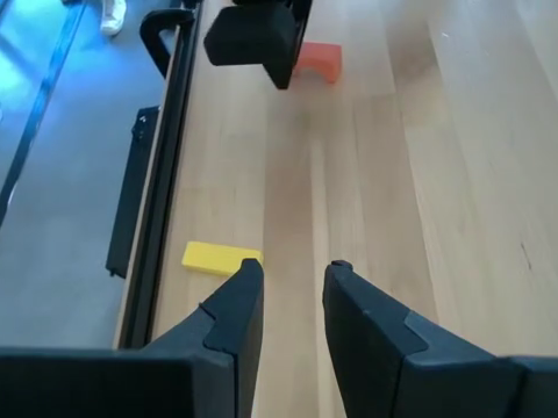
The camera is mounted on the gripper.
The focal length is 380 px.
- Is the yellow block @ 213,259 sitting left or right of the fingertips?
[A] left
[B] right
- [A]
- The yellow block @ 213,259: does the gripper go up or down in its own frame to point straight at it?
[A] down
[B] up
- [A]
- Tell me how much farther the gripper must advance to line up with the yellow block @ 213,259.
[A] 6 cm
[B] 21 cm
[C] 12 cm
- [B]
